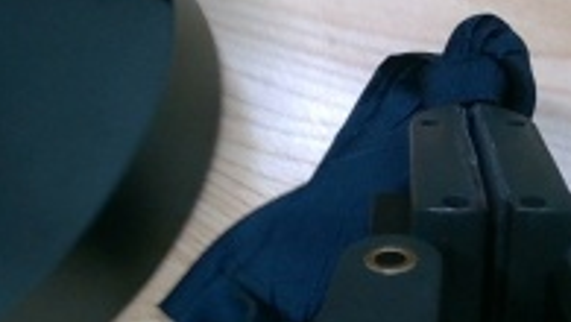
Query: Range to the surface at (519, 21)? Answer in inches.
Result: 6.5 inches.
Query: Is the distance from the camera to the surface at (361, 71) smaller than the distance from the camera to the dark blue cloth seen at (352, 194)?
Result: No.
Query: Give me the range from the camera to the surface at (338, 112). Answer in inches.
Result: 6.6 inches.
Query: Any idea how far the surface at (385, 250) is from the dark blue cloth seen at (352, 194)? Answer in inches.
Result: 2.5 inches.
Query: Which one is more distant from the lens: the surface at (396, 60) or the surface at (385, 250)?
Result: The surface at (396, 60).
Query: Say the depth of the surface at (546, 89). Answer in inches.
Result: 6.0 inches.
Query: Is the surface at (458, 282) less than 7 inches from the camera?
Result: Yes.
